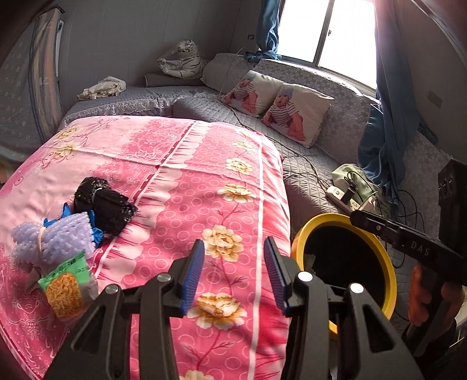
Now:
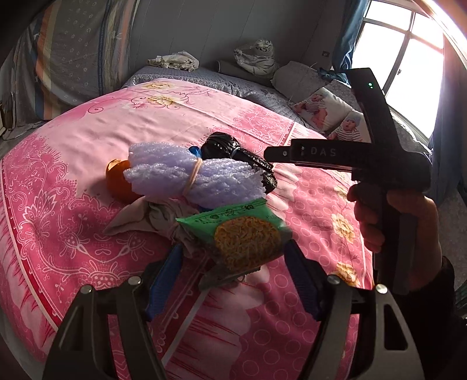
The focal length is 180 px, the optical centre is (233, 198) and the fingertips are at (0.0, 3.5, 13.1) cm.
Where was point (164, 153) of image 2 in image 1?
[25, 231]
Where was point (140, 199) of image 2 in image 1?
[33, 266]
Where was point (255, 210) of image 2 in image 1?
[73, 265]
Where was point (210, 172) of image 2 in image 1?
[49, 238]
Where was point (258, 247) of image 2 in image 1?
[67, 300]
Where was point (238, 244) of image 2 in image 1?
[56, 298]
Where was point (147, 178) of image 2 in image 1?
[21, 254]
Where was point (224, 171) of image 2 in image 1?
[57, 233]
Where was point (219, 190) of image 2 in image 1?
[54, 251]
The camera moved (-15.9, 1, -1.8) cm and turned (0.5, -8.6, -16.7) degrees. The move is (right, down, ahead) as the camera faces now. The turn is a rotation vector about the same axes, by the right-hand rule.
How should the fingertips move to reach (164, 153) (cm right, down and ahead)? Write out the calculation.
In image 1: (25, 231)
Lens distortion: too large to triangulate
Depth by eye ≈ 13.7 cm
Right of the camera ≈ -5.7 cm
Down from the camera ≈ -3.7 cm
From the fingertips = (right, down, depth) - fingertips = (-5.7, -3.7, 13.7) - (0.0, 3.5, 13.1) = (-5.7, -7.2, 0.6) cm
If I closed now, would that point be between the fingertips? no
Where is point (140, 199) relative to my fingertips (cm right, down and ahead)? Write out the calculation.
In image 1: (33, 266)
Lens distortion: too large to triangulate
Depth by eye ≈ 16.1 cm
Right of the camera ≈ -9.2 cm
Down from the camera ≈ 0.1 cm
From the fingertips = (right, down, depth) - fingertips = (-9.2, 0.1, 16.1) - (0.0, 3.5, 13.1) = (-9.2, -3.4, 3.0) cm
If I closed now, would that point be between the fingertips? no
